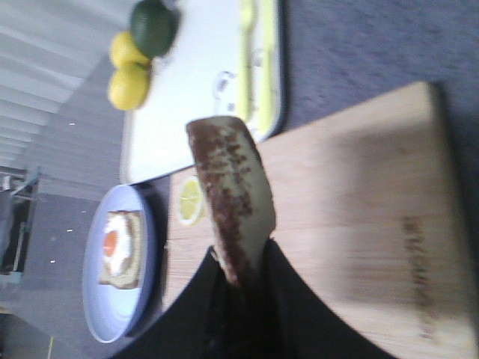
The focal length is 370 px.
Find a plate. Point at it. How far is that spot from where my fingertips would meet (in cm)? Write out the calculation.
Where the fingertips would meet: pixel (246, 271), depth: about 11.7 cm
Plate: pixel (114, 310), depth: about 55.6 cm
Ahead = object depth - fingertip depth = 55.6 - 11.7 = 43.9 cm
Right of the fingertips: about -18.7 cm
Down from the fingertips: about 17.7 cm
Total distance = sqrt(ahead^2 + right^2 + down^2) = sqrt(43.9^2 + (-18.7)^2 + 17.7^2) = 50.9 cm
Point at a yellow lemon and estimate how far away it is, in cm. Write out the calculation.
Location: (129, 85)
Edge pixels: (121, 109), (136, 63)
Apparent size = sqrt((136 - 121)^2 + (109 - 63)^2) = 48 px
Physical size: about 8.1 cm
Distance = focal length * physical size / apparent size = 370 * 8.1 / 48 = 62.4 cm
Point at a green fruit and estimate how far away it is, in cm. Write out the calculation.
Location: (152, 20)
Edge pixels: (130, 29), (176, 29)
Apparent size = 176 - 130 = 46 px
Physical size: about 6.8 cm
Distance = focal length * physical size / apparent size = 370 * 6.8 / 46 = 54.7 cm
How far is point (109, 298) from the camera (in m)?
0.578
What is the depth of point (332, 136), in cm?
28.4
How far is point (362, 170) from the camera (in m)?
0.258
